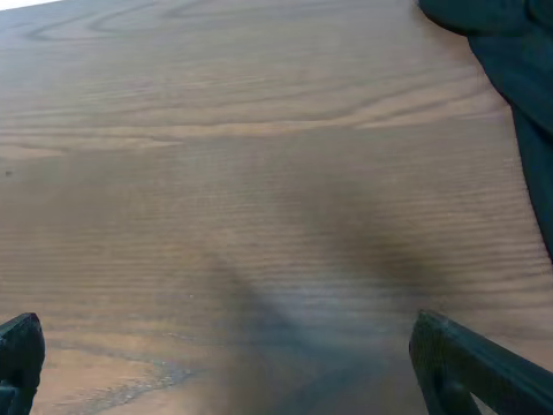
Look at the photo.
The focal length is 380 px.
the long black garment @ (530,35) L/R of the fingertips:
right
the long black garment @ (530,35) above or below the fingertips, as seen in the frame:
above
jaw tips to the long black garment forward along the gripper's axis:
0.264 m
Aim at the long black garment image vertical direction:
up
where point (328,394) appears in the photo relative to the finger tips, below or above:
below
